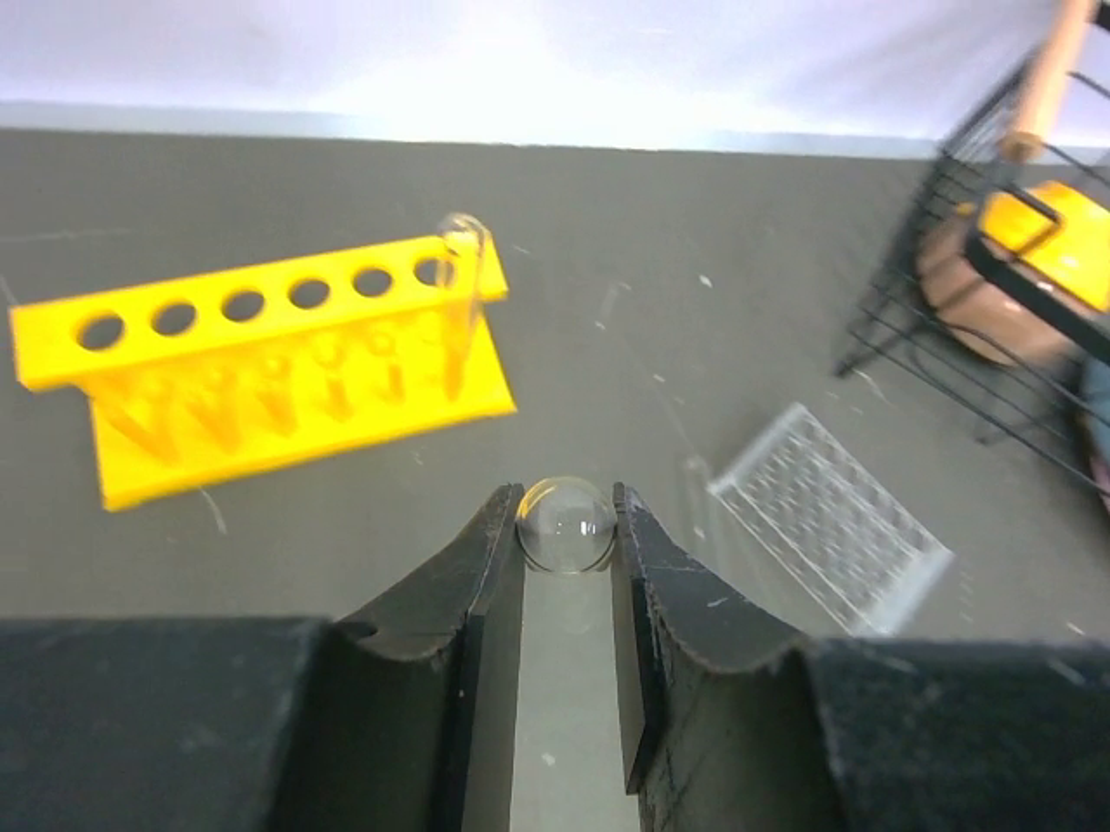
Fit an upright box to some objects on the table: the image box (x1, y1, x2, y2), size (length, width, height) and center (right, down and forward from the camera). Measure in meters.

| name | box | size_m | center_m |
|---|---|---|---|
| yellow test tube rack | [10, 215, 515, 510] | [0.228, 0.120, 0.093] | [-0.145, -0.043, 0.377] |

